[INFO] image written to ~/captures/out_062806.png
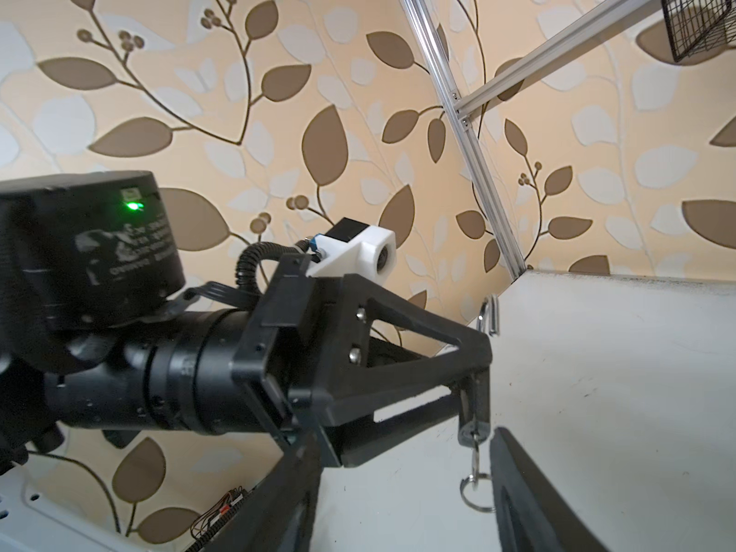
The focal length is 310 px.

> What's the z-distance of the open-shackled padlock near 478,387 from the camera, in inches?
Around 5.5 inches.
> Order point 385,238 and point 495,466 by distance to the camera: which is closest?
Point 495,466.
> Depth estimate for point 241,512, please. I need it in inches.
Around 2.7 inches.
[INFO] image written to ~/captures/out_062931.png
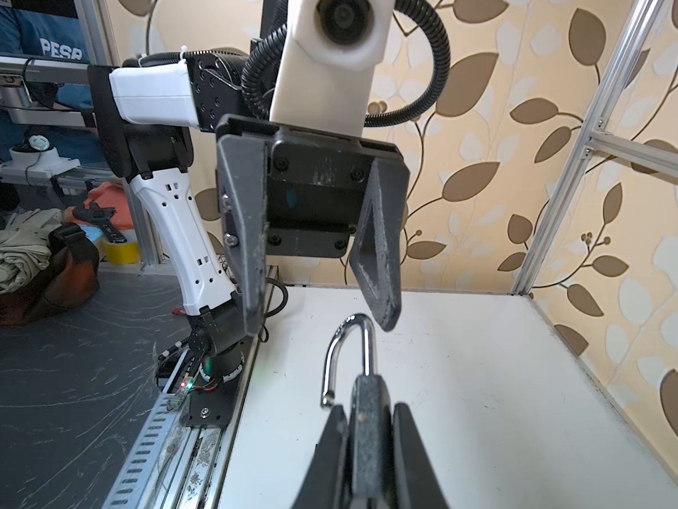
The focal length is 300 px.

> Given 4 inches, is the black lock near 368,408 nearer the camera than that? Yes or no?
Yes.
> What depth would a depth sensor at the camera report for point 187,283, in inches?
Around 18.2 inches.
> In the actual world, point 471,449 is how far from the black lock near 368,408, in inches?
Around 20.0 inches.
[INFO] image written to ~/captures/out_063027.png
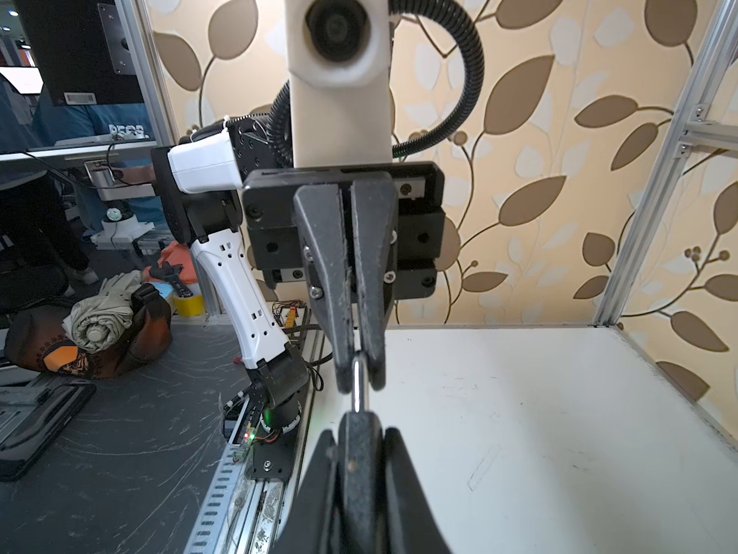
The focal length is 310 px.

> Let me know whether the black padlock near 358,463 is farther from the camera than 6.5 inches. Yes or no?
No.
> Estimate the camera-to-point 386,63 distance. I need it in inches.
Around 4.7 inches.
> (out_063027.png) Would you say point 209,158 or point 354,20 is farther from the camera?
Point 209,158.
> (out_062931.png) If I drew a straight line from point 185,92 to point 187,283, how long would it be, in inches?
Around 10.2 inches.
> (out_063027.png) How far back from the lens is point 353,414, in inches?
Around 3.5 inches.
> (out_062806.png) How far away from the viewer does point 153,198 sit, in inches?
Around 5.9 inches.
